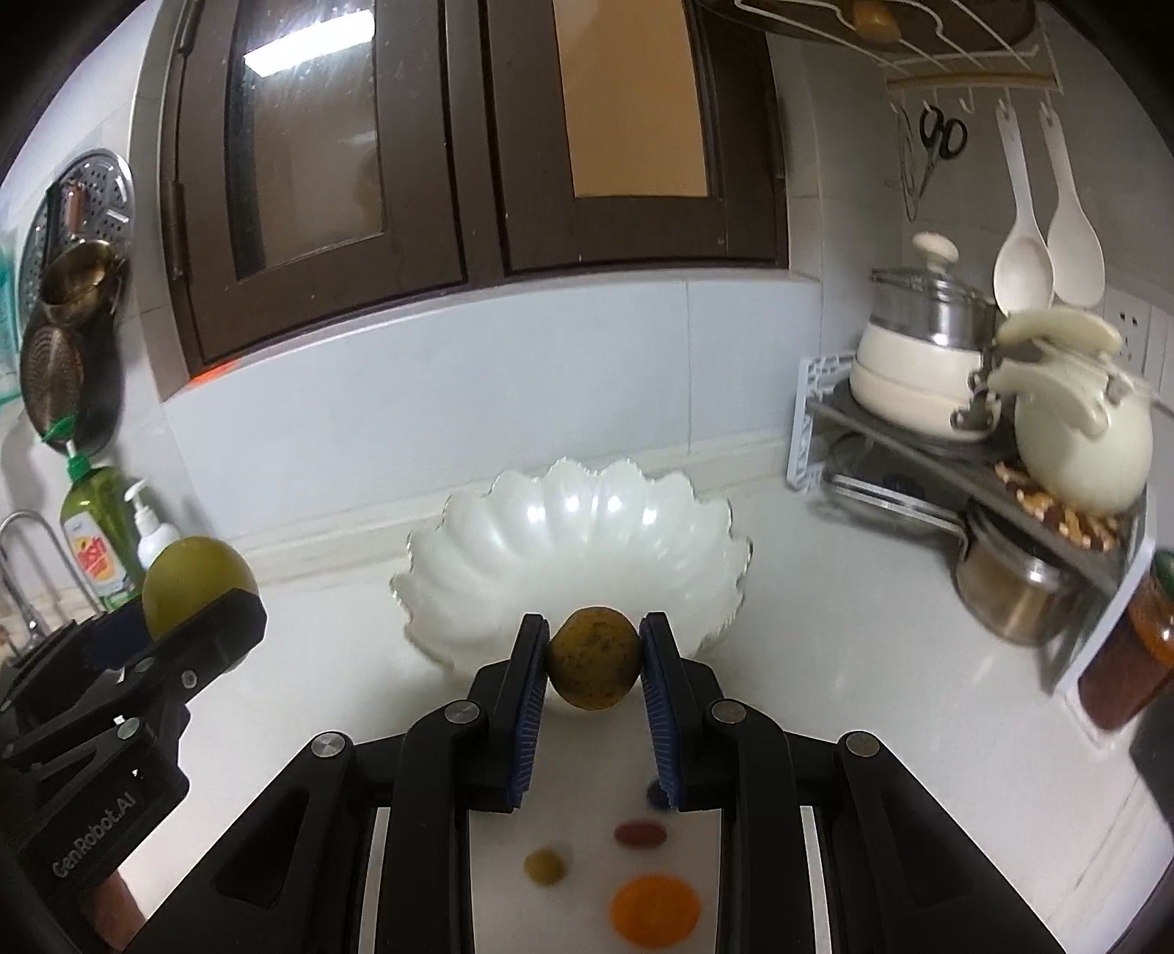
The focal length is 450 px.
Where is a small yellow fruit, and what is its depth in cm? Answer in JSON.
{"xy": [544, 864], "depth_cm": 18.9}
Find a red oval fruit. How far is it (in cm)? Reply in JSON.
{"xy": [640, 834], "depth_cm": 20.7}
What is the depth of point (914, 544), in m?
0.41
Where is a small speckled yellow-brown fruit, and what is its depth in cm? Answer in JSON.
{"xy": [595, 657], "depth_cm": 10.4}
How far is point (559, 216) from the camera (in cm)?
41.1
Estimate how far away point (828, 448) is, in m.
0.49
